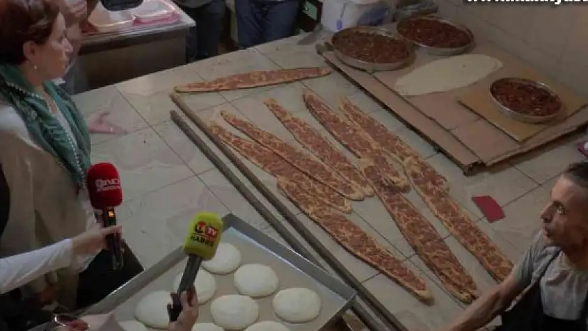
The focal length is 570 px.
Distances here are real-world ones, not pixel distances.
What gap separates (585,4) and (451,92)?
36.1 inches

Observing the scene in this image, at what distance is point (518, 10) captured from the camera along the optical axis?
365 cm

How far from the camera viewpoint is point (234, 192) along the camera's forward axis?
266cm

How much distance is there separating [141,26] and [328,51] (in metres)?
1.16

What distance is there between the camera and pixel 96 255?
2.22 m

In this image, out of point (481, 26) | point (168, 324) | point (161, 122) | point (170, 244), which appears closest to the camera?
point (168, 324)

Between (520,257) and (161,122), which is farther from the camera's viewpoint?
(161,122)

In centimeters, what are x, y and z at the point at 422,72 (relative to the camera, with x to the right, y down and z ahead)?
(78, -56, 345)

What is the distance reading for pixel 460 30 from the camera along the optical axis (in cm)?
383

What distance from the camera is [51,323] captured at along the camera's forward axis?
140cm

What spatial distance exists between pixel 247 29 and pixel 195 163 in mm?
1642

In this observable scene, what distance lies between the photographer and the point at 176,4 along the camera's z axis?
12.9 feet

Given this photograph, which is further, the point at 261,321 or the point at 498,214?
the point at 498,214

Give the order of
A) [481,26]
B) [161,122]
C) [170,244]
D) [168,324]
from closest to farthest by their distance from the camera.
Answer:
[168,324], [170,244], [161,122], [481,26]

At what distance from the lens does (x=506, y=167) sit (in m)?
2.95

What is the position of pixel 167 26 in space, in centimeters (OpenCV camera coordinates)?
(-77, -84, 351)

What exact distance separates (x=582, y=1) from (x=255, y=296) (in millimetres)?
2604

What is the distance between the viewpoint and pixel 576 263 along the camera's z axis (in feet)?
5.92

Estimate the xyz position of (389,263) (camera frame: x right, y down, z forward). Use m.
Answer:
(0.40, 0.41, 2.37)

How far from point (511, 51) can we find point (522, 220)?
5.14 feet

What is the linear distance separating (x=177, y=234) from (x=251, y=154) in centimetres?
63

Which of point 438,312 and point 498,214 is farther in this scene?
point 498,214

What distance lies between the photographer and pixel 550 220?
178 cm
